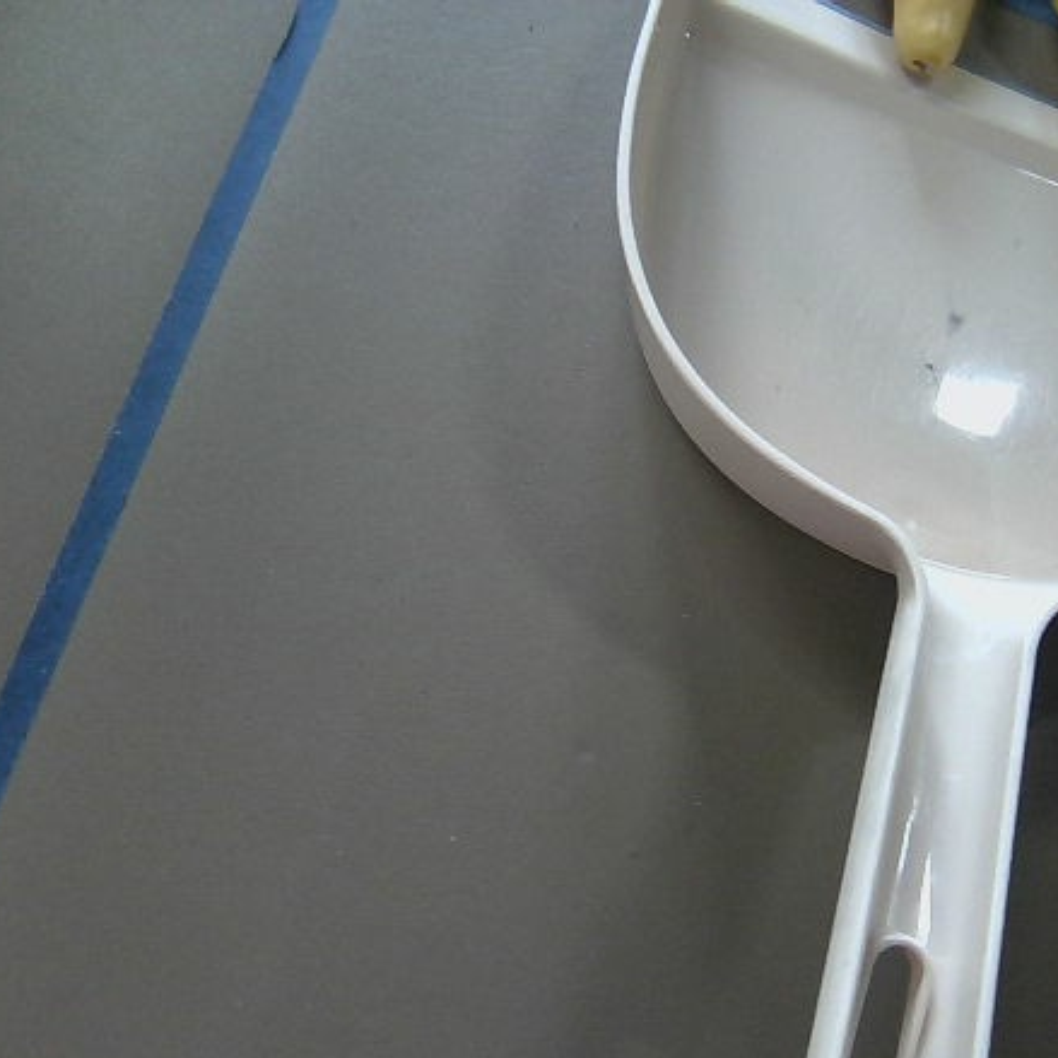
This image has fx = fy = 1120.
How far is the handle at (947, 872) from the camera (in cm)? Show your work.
Actual span ~ 3.1 cm
Opposite edges: (847, 859), (1005, 881)
Span in the image = sqrt((1005 - 847)**2 + (881 - 859)**2) = 160 px
Distance from the camera = focal length * actual span / span in the image = 1120 * 3.1 / 160 = 21.7 cm
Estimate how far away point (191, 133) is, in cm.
30.3
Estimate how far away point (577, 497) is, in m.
0.300
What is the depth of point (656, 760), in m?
0.291
